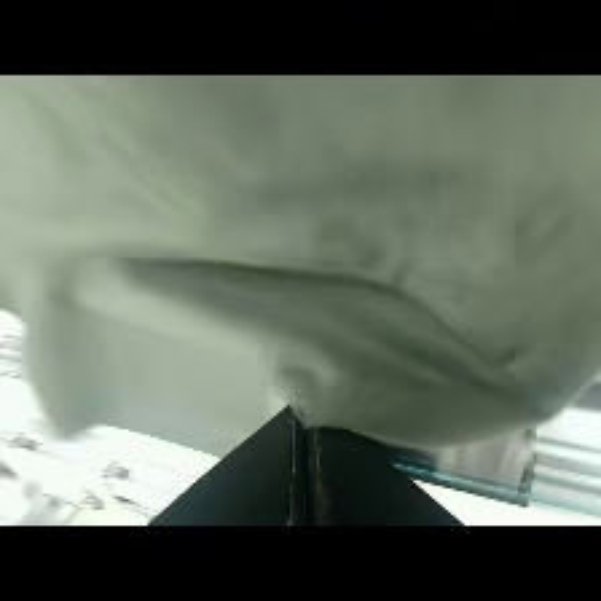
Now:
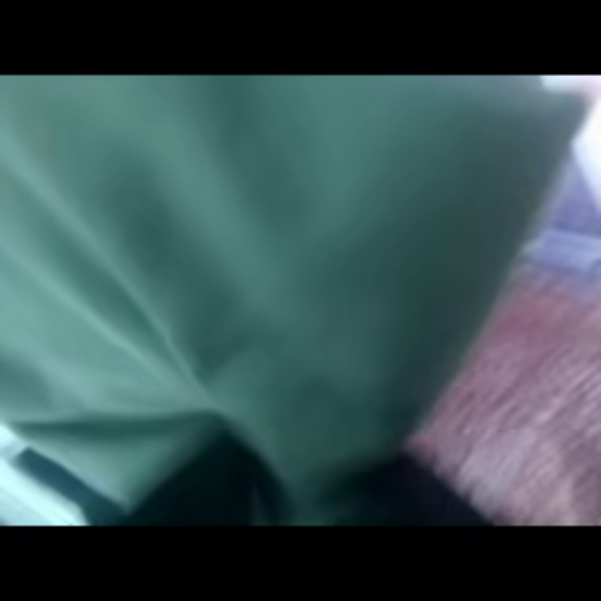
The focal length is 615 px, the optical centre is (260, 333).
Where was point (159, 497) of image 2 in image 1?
on the gripper
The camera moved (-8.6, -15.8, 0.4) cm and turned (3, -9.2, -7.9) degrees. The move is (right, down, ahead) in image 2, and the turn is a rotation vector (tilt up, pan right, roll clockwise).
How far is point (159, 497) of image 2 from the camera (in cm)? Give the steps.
In image 1: it moves with the camera, so can't triangulate
Depth by eye ≈ 10.9 cm
